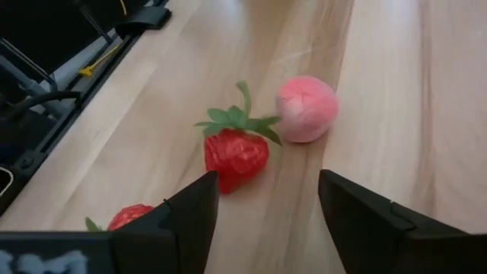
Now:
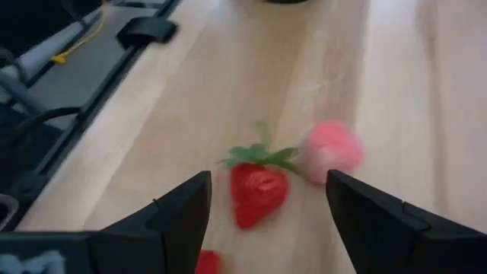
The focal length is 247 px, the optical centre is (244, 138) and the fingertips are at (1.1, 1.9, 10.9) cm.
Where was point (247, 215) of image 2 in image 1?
[227, 182]
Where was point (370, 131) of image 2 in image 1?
[353, 92]
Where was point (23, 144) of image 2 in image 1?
[23, 121]
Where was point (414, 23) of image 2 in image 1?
out of view
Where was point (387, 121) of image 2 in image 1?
[371, 81]
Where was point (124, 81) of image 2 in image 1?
[119, 66]
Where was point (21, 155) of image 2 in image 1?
[22, 132]
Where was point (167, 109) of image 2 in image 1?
[156, 86]
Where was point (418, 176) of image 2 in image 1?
[402, 137]
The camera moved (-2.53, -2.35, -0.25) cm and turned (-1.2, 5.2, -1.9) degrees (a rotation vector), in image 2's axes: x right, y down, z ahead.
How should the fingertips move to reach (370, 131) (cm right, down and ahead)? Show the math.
Same point in image 1: (353, 92)
Lens distortion: small
With the camera's turn undone = (353, 92) rotated by (1.2, -5.2, 1.9) degrees = (329, 92)
Disparity in x = 329 − 370 = -41 px
Pixels from centre = 329 − 244 = 85 px
Depth = (focal length × move right − pixels from centre × move ahead) ÷ disparity = (247 × (-2.53) − 85 × (-0.25)) ÷ (-41) = (-624.91 − (-21.25)) ÷ (-41) = -603.66 ÷ (-41) = 14.7 cm
Right of the camera = (x − centre x) × depth ÷ focal length = (370 − 244) × 14.7 ÷ 247 = 7.5 cm
Down from the camera = (y − centre y) × depth ÷ focal length = (131 − 138) × 14.7 ÷ 247 = -0.4 cm
From the fingertips = (right, down, depth) − fingertips = (7.5, -0.4, 14.7) − (1.1, 1.9, 10.9) = (6.4, -2.3, 3.8) cm
Between the fingers? no
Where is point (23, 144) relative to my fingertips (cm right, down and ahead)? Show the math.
Same point in image 1: (23, 121)
Lens distortion: small
With the camera's turn undone = (23, 121) rotated by (1.2, -5.2, 1.9) degrees = (-21, 106)
Disparity in x = -21 − 23 = -44 px
Pixels from centre = -21 − 244 = -265 px
Depth = (focal length × move right − pixels from centre × move ahead) ÷ disparity = (247 × (-2.53) − (-265) × (-0.25)) ÷ (-44) = (-624.91 − 66.25) ÷ (-44) = -691.16 ÷ (-44) = 15.7 cm
Right of the camera ≈ -14.3 cm
Down from the camera ≈ 0.4 cm
From the fingertips = (right, down, depth) − fingertips = (-14.3, 0.4, 15.7) − (1.1, 1.9, 10.9) = (-15.4, -1.5, 4.8) cm
Between the fingers? no
